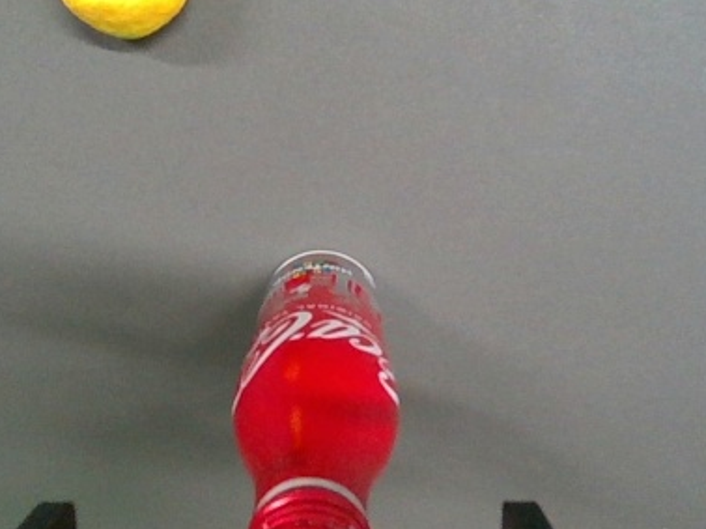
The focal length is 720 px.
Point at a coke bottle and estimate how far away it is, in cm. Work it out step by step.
Pixel: (320, 406)
Endpoints: (238, 443), (395, 443)
Span in the image = 395 - 238 = 157 px
Real span ≈ 4.2 cm
Depth = focal length · real span / span in the image = 720 · 4.2 / 157 = 19.3 cm
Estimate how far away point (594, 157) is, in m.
0.31
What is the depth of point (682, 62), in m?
0.30
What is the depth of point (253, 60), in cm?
29.6
